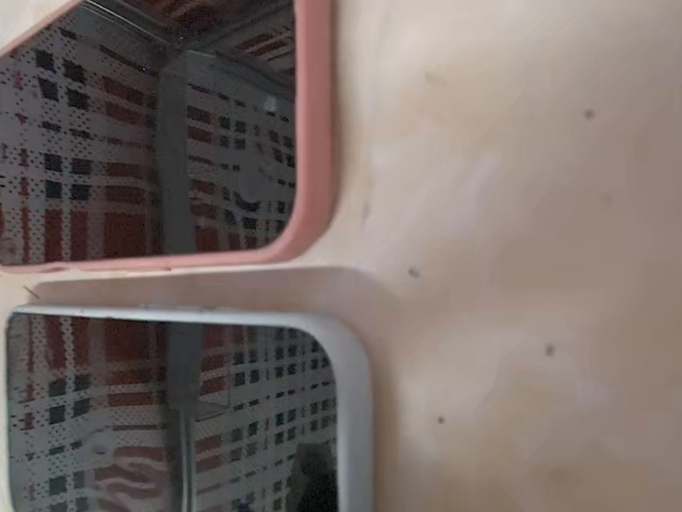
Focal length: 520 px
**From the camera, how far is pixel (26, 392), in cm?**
16.7

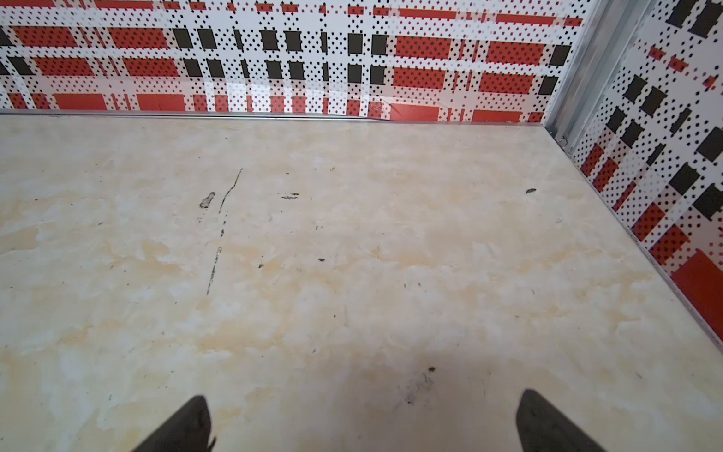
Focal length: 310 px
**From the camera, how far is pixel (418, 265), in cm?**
24.0

